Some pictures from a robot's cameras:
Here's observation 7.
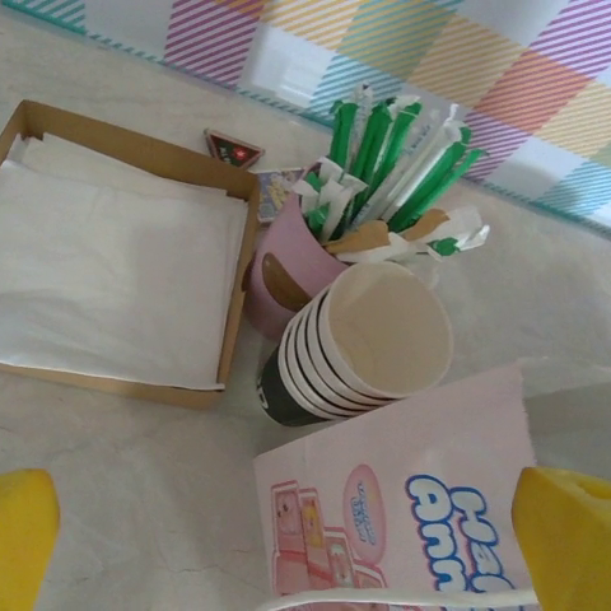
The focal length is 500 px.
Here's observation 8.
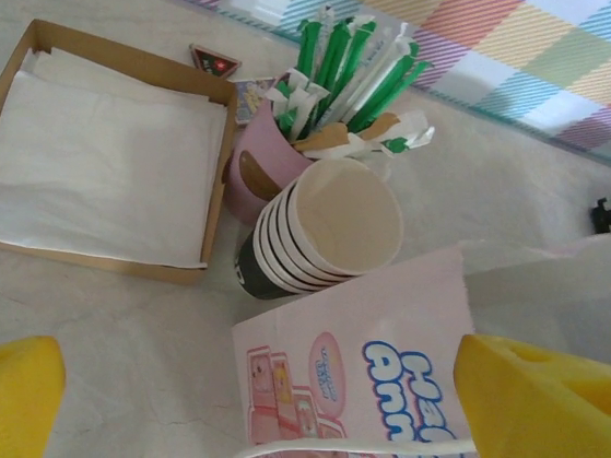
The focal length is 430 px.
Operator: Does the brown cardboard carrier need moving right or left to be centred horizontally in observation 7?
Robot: right
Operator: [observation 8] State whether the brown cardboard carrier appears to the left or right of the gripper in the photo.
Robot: left
